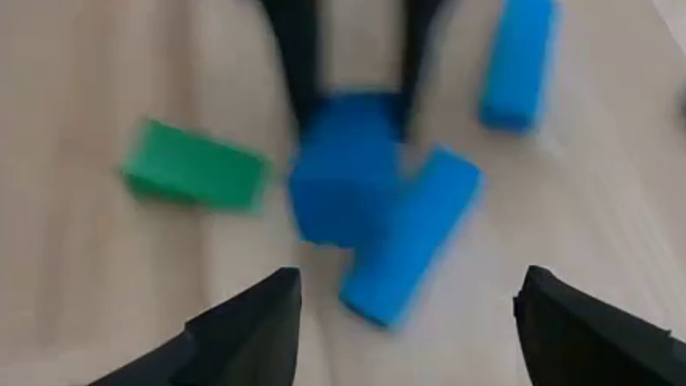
Q: Looking through the camera, how would the blue cube located at (343,177) have to move, left/right, up/down and forward/back, to end up at the blue block located at (393,259)? Answer in cm. No need to be exact. Use signs: + is right and up and forward.
A: [2, -3, 5]
Q: Does the blue cube located at (343,177) stay within the width that fits between gripper fingers opened to 2 cm? Write 1 for yes and 0 for no.
A: 0
Q: For grasp planning: is the width of the green block located at (184,169) more than 2 cm? Write 1 for yes and 0 for no.
A: 1
Q: The blue block located at (393,259) doesn't move. Which direction in the frame, up or down, does the green block located at (184,169) have to travel to reach it?
A: down
Q: Given the blue block located at (393,259), is the green block located at (184,169) left or right of it in the image?
A: left
Q: In comparison to the blue cube located at (343,177), how is the green block located at (184,169) placed relative to the camera: farther or closer?
A: farther
